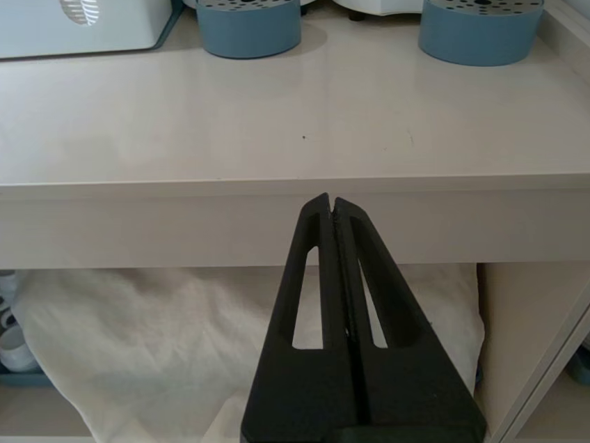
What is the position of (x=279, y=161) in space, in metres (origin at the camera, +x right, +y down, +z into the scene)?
(-0.012, -0.046, 0.351)

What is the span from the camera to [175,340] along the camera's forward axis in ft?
2.135

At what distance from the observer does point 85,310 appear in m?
0.662

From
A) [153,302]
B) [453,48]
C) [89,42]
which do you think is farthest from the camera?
[153,302]

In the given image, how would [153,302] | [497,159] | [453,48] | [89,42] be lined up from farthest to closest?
[153,302], [89,42], [453,48], [497,159]

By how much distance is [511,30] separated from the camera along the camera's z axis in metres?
0.441

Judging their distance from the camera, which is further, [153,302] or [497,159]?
[153,302]

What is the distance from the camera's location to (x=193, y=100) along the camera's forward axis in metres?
0.433

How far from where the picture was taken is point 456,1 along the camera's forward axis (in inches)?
18.61

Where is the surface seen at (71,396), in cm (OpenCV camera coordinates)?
(-33.5, 26.2, 66.6)

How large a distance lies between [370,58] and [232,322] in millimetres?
382

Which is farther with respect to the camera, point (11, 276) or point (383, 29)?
point (11, 276)

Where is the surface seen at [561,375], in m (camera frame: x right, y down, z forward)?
(0.434, 0.250, 0.727)

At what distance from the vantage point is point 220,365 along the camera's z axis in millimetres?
669

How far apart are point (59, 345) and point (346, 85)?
1.847 ft

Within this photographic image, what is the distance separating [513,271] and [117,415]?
605 millimetres

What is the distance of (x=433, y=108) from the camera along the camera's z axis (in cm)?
40.4

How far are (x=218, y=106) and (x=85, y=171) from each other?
133mm

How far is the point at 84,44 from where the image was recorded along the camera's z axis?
520 mm

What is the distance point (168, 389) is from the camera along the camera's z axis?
0.695 meters

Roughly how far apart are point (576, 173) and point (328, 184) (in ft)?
0.586

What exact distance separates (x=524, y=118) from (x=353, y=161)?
15.9 cm
